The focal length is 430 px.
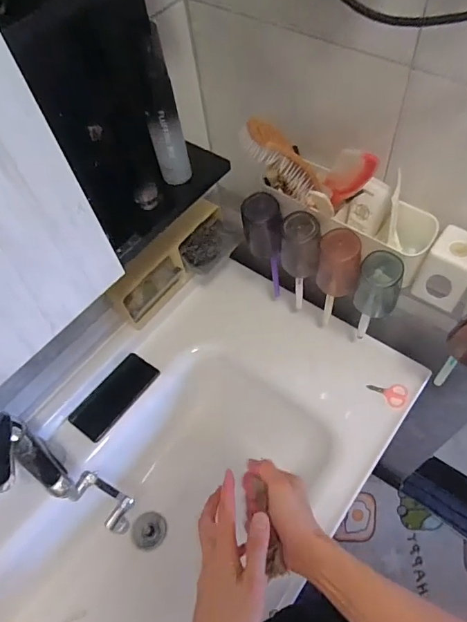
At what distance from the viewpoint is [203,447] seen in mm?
785

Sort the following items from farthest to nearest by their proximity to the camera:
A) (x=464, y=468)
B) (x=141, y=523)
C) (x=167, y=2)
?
(x=464, y=468), (x=141, y=523), (x=167, y=2)

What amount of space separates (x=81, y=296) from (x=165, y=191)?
20.4cm

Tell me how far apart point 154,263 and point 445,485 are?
1.16 meters

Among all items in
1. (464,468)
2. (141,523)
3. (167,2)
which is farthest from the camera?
(464,468)

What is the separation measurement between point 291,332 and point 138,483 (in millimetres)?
390

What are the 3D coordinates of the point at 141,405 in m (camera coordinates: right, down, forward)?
(-0.163, 0.171, 0.765)

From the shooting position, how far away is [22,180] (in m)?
0.38

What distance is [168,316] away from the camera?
80.9cm

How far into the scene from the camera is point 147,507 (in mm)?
755

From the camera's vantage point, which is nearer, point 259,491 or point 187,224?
point 259,491

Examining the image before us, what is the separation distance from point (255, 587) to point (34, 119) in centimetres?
43.2

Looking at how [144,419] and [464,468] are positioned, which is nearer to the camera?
[144,419]

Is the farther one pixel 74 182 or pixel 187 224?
pixel 187 224

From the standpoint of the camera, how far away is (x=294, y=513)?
421mm

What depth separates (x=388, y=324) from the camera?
31.15 inches

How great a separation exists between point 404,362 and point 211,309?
0.36 m

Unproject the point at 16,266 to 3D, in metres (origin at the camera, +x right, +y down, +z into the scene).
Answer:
(-0.196, -0.039, 0.410)

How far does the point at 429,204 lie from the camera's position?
556 mm

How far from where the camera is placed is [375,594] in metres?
0.36

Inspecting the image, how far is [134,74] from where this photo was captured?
0.52m

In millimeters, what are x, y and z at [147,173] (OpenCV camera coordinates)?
(-111, -176, 583)

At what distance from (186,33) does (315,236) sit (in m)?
0.33
